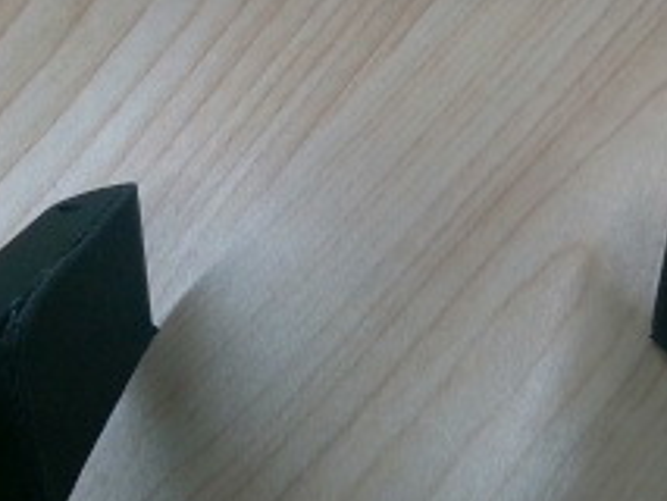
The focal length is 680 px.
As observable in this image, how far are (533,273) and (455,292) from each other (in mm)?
13

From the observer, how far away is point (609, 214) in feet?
0.360

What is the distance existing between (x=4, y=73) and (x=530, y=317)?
0.346 feet

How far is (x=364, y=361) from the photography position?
103 mm

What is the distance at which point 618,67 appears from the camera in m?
0.121

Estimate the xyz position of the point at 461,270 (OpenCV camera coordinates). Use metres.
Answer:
(0.020, 0.003, 0.108)

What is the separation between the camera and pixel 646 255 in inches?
4.20

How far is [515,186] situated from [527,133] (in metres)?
0.011

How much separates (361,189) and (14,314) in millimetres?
63

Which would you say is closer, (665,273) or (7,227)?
(665,273)

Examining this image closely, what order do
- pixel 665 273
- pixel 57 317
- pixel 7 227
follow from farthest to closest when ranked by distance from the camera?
pixel 7 227
pixel 665 273
pixel 57 317

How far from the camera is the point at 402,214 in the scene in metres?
0.112

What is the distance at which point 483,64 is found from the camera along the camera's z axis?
0.402 feet

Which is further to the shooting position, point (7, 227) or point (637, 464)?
point (7, 227)

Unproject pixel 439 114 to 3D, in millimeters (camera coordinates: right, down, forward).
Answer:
(19, -24, 119)

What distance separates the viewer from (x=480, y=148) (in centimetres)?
11.6

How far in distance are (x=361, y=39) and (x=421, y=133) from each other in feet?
0.077

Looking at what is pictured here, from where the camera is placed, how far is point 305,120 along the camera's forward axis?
120 mm

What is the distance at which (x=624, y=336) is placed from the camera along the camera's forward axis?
4.01 inches

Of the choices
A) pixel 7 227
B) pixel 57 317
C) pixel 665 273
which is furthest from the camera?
pixel 7 227

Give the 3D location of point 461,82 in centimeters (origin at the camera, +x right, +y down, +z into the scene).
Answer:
(2.3, -3.0, 12.1)
